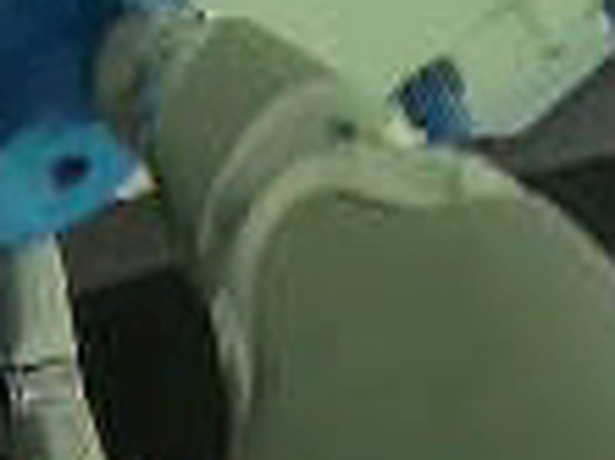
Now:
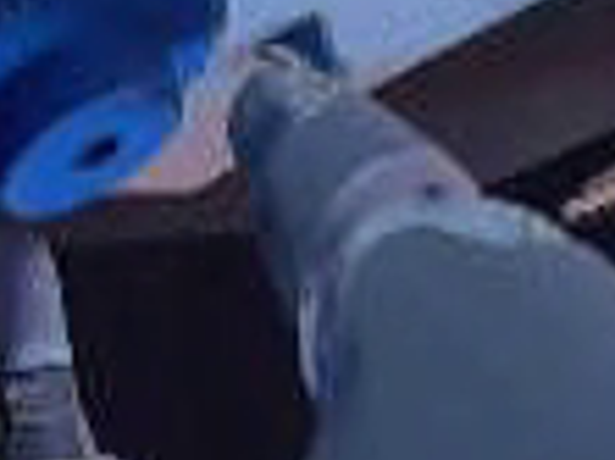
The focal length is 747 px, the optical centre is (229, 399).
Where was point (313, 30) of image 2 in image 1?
out of view
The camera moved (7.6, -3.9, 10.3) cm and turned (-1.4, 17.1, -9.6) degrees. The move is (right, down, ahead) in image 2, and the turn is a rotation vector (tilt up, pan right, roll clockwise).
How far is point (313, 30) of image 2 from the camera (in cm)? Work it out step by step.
Same point in image 1: out of view, so can't triangulate
Depth by eye ≈ 17.4 cm
